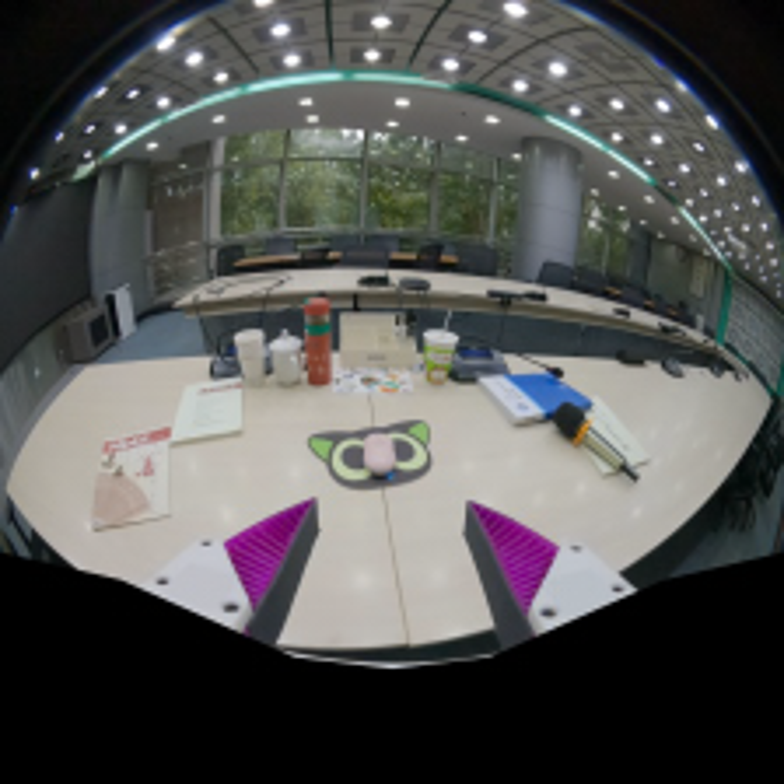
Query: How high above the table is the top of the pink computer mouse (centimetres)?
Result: 3.6 cm
